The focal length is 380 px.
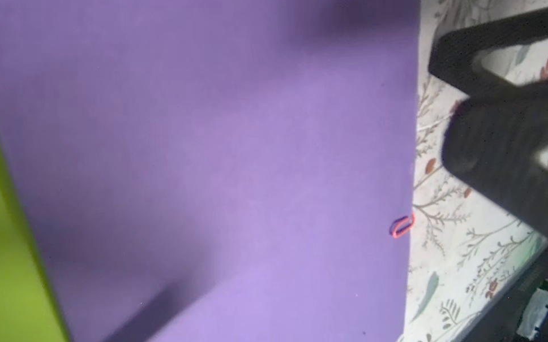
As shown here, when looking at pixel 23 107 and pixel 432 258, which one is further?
pixel 432 258

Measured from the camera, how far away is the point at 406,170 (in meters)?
0.180

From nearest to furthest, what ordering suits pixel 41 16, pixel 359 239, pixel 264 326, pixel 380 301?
1. pixel 41 16
2. pixel 264 326
3. pixel 359 239
4. pixel 380 301

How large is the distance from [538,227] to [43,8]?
0.112 metres

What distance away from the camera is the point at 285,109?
0.392ft

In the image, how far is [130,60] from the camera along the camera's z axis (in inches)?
3.15

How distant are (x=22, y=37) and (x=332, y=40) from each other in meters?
0.091

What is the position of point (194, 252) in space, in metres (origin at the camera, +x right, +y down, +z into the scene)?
(-0.023, 0.022, 0.108)

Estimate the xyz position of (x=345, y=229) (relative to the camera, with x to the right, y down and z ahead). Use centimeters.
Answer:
(2.5, 2.1, 16.0)

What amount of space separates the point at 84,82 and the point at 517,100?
91mm

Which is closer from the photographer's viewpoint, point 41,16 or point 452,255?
point 41,16

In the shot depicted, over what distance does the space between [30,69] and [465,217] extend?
229 mm

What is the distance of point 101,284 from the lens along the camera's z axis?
0.089m

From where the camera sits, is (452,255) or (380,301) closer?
(380,301)

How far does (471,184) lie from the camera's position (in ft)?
0.339

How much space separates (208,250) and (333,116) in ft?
0.195

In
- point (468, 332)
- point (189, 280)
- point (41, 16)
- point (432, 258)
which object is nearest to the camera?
point (41, 16)

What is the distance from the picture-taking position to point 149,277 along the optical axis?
0.099m

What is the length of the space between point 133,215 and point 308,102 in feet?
0.211

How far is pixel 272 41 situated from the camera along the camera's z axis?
0.109 m

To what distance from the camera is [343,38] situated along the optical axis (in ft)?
0.428

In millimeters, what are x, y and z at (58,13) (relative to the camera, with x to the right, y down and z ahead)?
(-42, -29, 67)

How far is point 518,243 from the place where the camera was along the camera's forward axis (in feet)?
1.027
